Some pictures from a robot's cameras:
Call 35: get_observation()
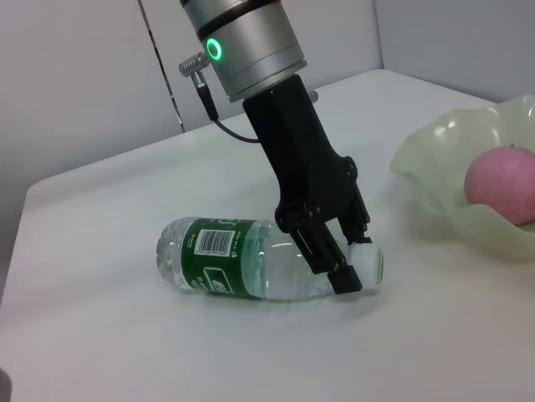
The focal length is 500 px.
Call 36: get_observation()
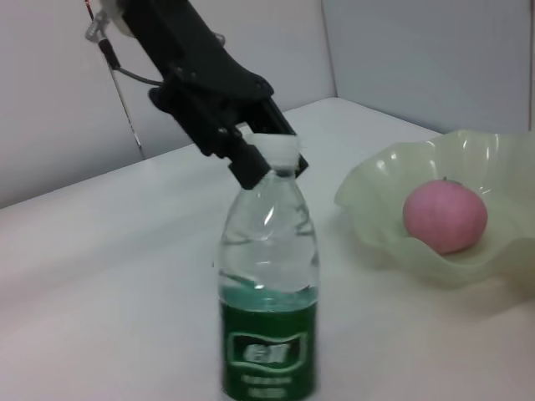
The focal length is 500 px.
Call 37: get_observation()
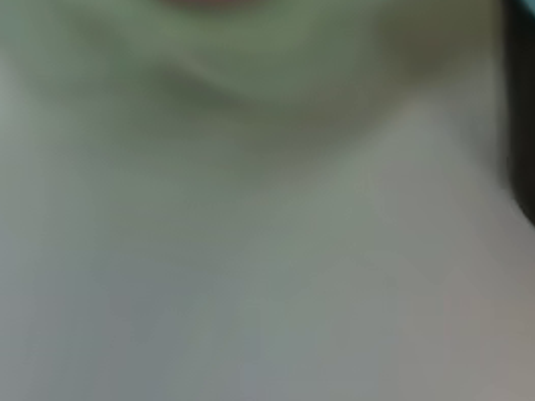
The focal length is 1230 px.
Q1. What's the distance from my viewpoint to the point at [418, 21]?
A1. about 16.0 in

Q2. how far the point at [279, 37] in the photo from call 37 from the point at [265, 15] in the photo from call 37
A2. about 0.5 in

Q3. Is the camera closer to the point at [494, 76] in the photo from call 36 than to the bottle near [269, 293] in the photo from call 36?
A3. nope

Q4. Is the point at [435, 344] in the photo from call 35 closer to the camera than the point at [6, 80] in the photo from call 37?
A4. yep

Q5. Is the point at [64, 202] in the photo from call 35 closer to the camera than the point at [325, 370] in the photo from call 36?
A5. nope

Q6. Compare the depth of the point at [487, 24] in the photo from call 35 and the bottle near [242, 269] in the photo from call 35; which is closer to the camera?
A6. the bottle near [242, 269] in the photo from call 35

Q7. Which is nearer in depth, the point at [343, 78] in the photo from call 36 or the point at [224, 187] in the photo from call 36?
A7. the point at [224, 187] in the photo from call 36

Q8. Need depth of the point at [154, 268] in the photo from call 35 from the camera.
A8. about 18.6 in

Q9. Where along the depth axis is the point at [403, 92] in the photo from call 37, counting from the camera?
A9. about 15.6 in

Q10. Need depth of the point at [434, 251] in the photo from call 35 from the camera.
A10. about 16.0 in

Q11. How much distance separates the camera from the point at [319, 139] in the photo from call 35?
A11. about 12.2 in

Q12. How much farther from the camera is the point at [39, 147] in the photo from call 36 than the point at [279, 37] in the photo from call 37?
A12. 15.2 in

